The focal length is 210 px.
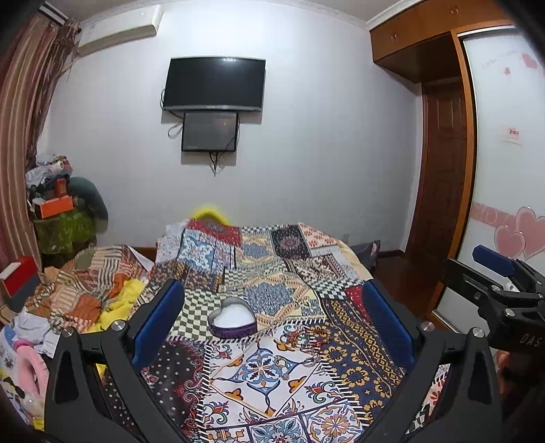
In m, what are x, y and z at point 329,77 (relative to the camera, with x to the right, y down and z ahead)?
(0.475, -1.203, 1.432)

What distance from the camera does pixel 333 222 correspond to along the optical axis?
1823 mm

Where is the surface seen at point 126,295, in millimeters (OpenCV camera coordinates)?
(-434, 222, 493)

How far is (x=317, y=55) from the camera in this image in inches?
53.21

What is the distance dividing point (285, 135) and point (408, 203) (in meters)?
1.55

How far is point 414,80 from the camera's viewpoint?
151.1 centimetres

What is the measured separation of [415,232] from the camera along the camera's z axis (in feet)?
6.19

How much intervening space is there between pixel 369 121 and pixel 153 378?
209.8 cm

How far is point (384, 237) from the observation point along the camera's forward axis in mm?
2023

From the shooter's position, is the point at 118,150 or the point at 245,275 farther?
the point at 118,150

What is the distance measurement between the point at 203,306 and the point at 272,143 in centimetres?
133.3

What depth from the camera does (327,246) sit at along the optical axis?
885 mm

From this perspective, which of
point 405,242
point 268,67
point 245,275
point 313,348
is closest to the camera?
point 313,348

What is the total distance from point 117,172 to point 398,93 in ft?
8.80

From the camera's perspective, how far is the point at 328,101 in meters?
1.50

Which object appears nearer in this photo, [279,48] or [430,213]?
[279,48]

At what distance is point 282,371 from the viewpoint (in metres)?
0.26

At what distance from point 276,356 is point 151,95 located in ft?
5.69

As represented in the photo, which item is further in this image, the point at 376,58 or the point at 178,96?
the point at 376,58

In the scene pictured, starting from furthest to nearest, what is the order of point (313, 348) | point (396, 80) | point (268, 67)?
point (396, 80)
point (268, 67)
point (313, 348)

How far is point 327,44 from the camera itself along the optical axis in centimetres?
132.7

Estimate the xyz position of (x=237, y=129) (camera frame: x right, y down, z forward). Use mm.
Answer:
(-244, -638, 1366)

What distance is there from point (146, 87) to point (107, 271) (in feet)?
4.35
